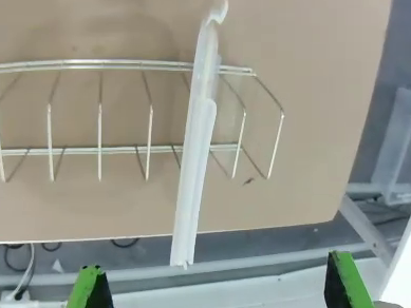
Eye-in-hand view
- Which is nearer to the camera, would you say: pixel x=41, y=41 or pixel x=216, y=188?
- pixel x=41, y=41
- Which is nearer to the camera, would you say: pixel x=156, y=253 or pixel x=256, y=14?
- pixel x=256, y=14
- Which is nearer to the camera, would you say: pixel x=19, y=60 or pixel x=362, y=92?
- pixel x=19, y=60
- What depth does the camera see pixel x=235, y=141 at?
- approx. 42.3cm
